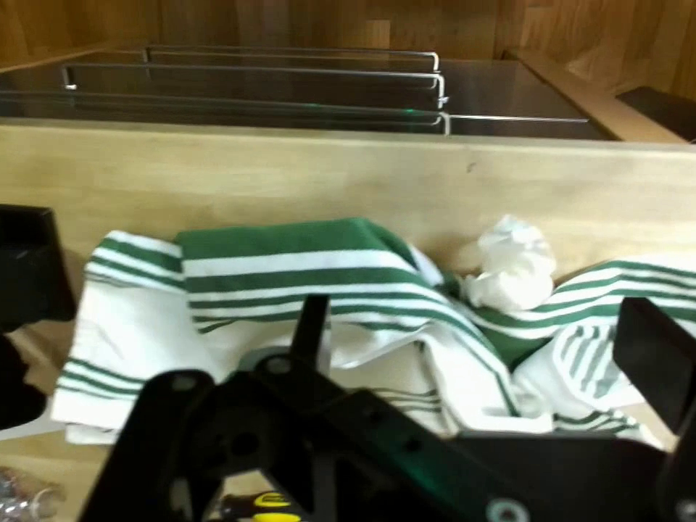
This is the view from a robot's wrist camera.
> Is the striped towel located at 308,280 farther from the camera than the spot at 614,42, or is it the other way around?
the spot at 614,42
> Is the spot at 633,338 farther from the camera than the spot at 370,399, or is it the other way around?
the spot at 633,338
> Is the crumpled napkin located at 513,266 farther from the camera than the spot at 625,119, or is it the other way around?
the spot at 625,119
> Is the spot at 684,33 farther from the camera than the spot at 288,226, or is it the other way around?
the spot at 684,33
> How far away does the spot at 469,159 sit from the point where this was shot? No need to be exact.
15 inches
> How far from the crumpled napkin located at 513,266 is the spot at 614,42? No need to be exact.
41 inches
